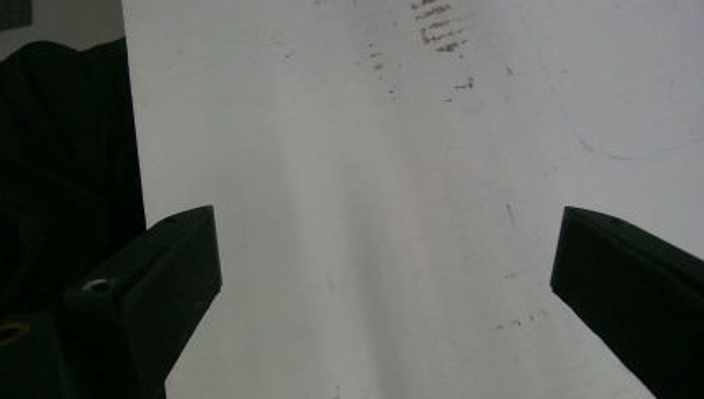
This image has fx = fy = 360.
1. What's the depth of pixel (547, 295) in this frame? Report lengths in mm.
About 222 mm from the camera.
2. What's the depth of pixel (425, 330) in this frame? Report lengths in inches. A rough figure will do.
Roughly 9 in from the viewpoint.
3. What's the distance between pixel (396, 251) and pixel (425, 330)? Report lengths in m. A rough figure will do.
Looks like 0.05 m.
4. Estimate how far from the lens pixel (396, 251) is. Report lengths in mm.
Its depth is about 233 mm.
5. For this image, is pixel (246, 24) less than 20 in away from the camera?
Yes.
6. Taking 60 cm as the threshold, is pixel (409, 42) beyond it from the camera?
No.
